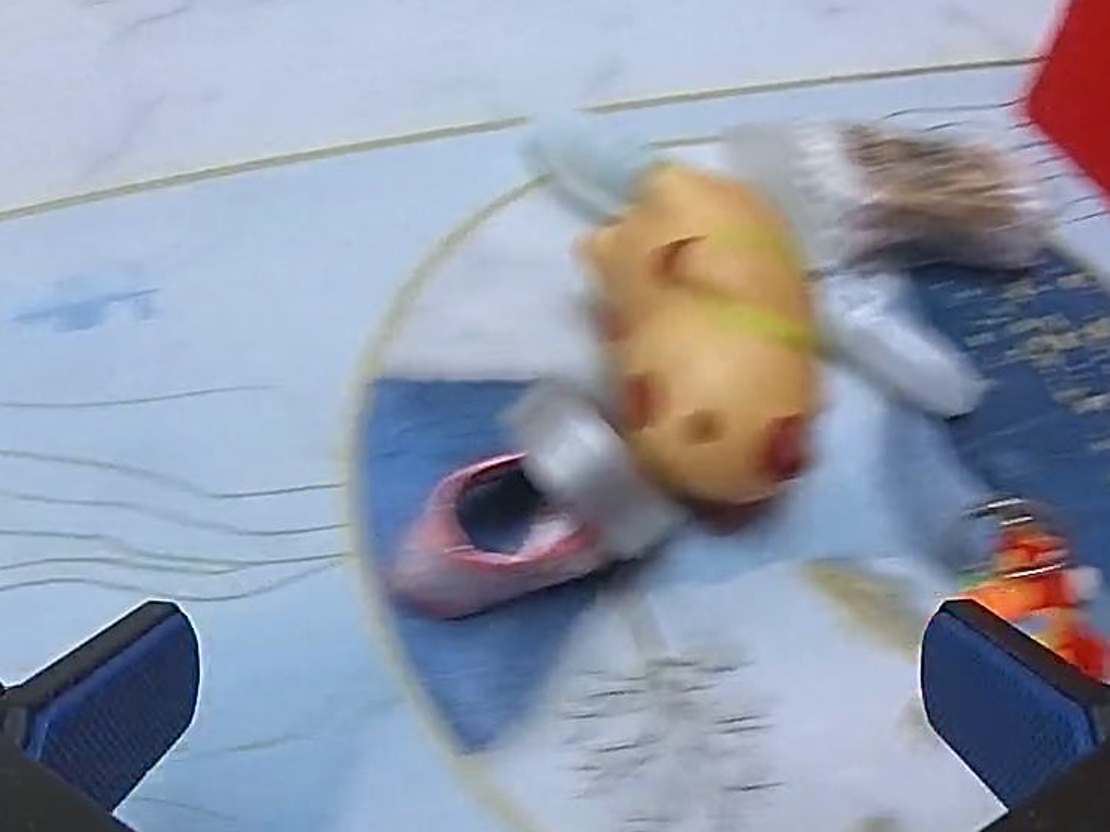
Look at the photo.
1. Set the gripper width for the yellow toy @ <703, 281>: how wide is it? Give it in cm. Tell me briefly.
Just about 5cm.
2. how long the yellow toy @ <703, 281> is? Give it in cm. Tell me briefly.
Roughly 8cm.
